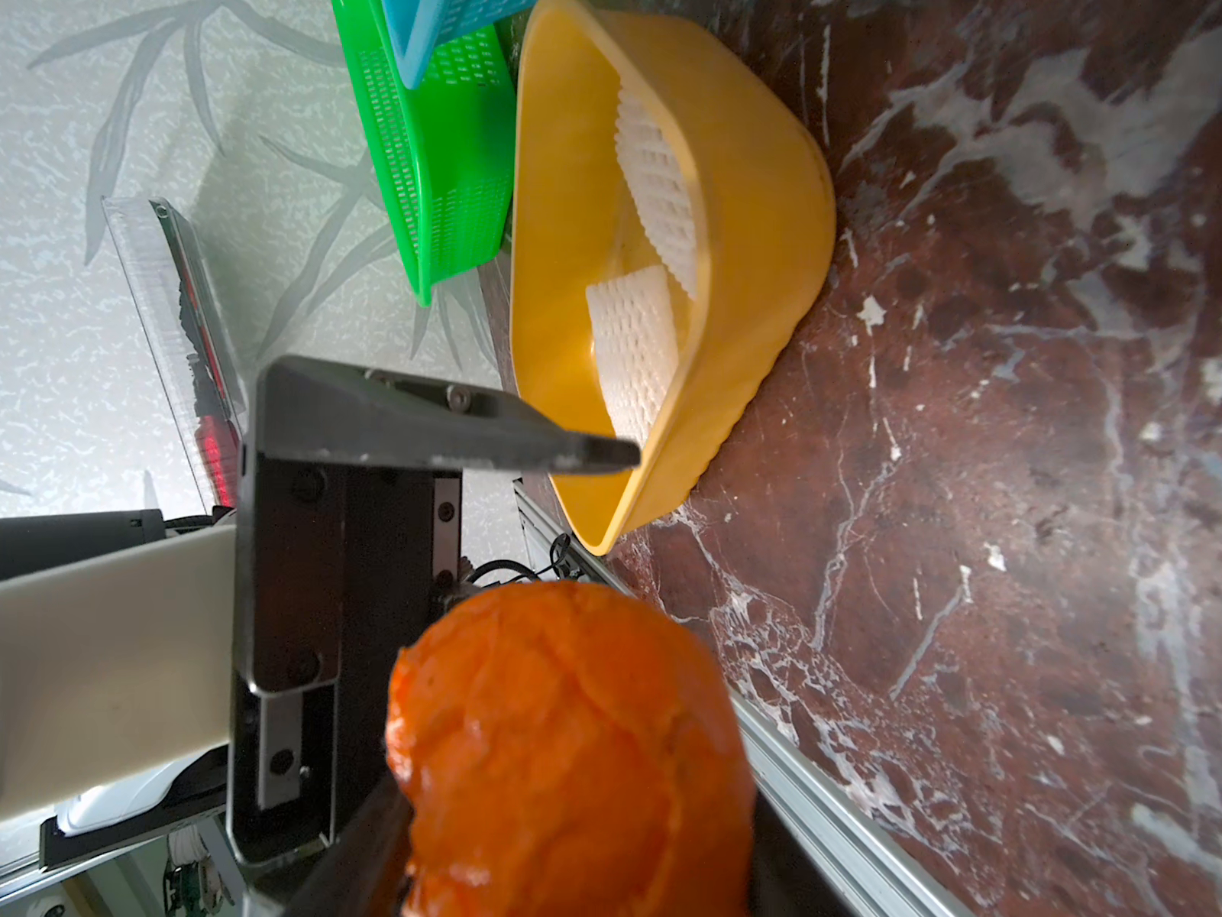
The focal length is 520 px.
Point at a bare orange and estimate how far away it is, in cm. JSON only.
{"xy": [568, 746], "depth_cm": 6.2}
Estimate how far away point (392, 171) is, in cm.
59.4
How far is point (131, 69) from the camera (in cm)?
58.3
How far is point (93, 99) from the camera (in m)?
0.577
